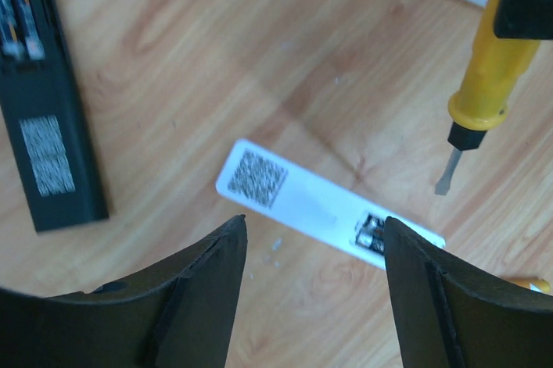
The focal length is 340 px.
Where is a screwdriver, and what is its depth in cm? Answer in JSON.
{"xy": [501, 57], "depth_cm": 8.9}
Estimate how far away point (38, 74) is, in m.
0.184
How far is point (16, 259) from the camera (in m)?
0.203
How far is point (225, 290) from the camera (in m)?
0.114
